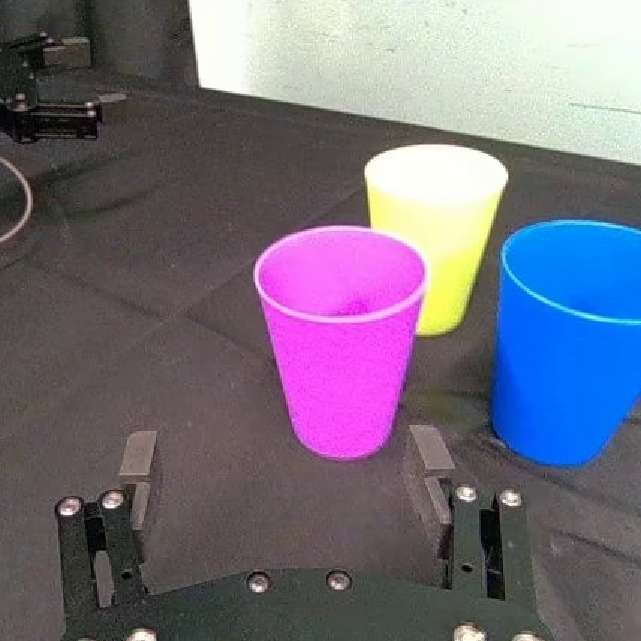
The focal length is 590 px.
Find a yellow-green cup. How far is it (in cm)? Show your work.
Position in the image: (417, 211)
Edges: (370, 217), (482, 253)
Apparent span = √((482 − 370)² + (253 − 217)²) = 118 px
True span ≈ 5.5 cm
Depth = focal length × true span / apparent span = 590 × 5.5 / 118 = 27.5 cm
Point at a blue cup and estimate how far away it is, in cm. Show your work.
Position in the image: (601, 298)
Edges: (594, 456), (610, 224)
Apparent span = √((610 − 594)² + (456 − 224)²) = 233 px
True span ≈ 8.9 cm
Depth = focal length × true span / apparent span = 590 × 8.9 / 233 = 22.5 cm
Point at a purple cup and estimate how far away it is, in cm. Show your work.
Position in the image: (340, 288)
Edges: (305, 445), (350, 226)
Apparent span = √((350 − 305)² + (445 − 226)²) = 224 px
True span ≈ 9.3 cm
Depth = focal length × true span / apparent span = 590 × 9.3 / 224 = 24.5 cm
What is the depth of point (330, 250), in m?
0.246
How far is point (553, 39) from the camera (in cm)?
66.8
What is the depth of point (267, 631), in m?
0.112
